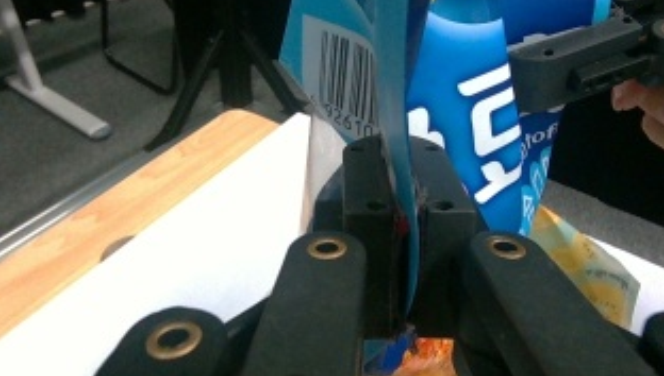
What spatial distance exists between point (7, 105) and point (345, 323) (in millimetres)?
1883

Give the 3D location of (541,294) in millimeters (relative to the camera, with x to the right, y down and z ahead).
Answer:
(29, 15, 63)

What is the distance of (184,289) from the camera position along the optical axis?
0.387 metres

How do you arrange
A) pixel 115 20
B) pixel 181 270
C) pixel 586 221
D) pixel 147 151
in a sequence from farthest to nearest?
pixel 115 20 > pixel 147 151 > pixel 586 221 > pixel 181 270

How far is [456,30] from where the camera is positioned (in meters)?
0.121

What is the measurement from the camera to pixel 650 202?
4.013 ft

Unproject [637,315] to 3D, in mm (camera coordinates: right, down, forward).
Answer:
(269, 112, 401)

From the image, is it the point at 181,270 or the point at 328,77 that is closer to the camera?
the point at 328,77

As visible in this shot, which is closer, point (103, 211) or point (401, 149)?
point (401, 149)

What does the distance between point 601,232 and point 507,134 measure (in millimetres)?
1309

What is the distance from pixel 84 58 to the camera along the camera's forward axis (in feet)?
5.957

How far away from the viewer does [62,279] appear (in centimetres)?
40.9

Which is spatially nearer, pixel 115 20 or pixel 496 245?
pixel 496 245

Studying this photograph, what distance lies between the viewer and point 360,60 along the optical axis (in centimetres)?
11.8

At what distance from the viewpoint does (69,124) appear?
1.506m

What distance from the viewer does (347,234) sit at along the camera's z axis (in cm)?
8.2

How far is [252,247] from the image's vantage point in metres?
0.424

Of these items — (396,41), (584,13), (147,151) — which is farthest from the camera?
(147,151)

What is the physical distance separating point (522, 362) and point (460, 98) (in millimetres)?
87

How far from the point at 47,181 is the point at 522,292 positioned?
4.941 ft

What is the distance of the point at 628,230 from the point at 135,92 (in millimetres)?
1656

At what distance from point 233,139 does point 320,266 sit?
518 millimetres

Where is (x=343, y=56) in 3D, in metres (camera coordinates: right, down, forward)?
(0.003, -0.038, 0.131)
